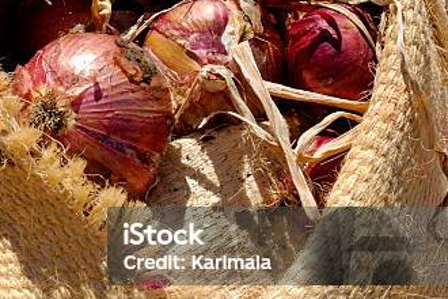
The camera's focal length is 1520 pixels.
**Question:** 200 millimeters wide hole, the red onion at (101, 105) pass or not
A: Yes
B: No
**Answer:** A

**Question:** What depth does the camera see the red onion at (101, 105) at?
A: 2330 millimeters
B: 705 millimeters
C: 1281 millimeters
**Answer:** B

